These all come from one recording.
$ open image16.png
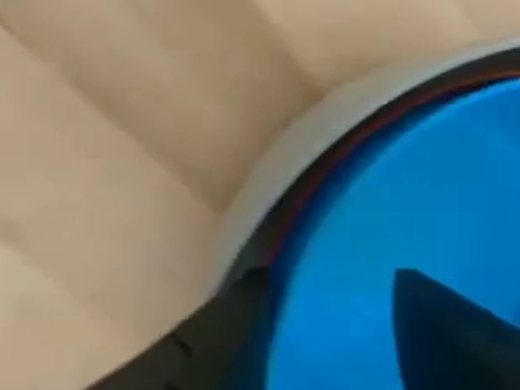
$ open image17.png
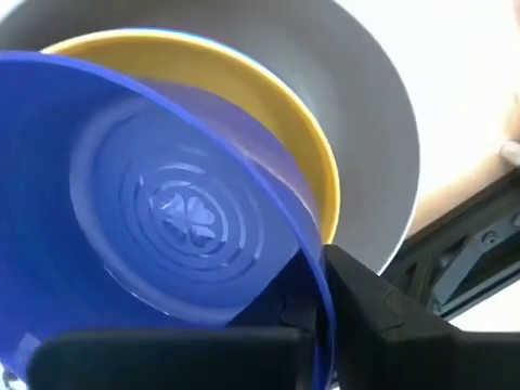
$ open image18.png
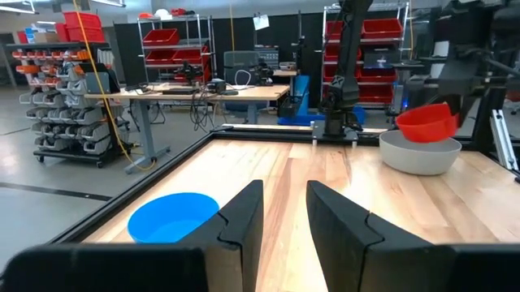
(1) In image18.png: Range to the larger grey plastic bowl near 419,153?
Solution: 0.538m.
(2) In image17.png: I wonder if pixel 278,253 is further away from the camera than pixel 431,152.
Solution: No.
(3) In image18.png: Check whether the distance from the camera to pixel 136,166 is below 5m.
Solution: Yes.
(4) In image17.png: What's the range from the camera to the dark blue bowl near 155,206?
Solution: 0.132m or so.
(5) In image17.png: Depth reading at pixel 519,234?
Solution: It's about 0.208m away.
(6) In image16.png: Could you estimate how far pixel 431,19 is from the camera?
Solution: Roughly 0.158m from the viewpoint.
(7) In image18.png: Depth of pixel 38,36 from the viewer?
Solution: 2.903m from the camera.
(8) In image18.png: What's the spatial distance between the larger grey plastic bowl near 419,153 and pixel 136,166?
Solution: Looks like 3.203m.
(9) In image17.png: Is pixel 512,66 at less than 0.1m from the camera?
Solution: No.
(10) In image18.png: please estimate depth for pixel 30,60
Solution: I'd say 3.130m.
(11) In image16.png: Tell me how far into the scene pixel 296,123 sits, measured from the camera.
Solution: 0.162m, roughly.
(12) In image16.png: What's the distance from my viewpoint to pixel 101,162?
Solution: Depth: 0.158m.
